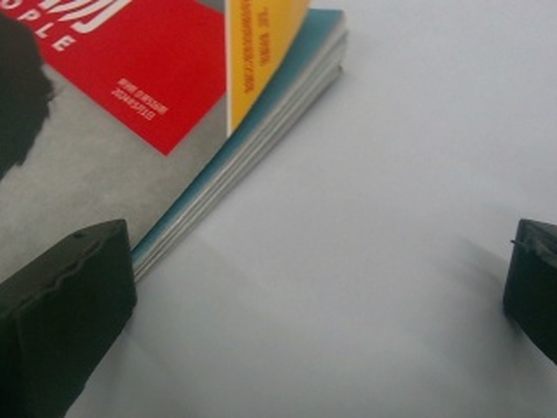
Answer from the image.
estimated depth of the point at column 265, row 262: 0.101 m.
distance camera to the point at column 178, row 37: 0.129 m.
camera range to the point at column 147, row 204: 0.107 m.
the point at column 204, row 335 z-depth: 0.094 m.
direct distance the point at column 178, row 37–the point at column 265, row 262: 0.083 m.
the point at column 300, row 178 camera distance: 0.110 m.
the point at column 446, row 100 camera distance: 0.121 m.
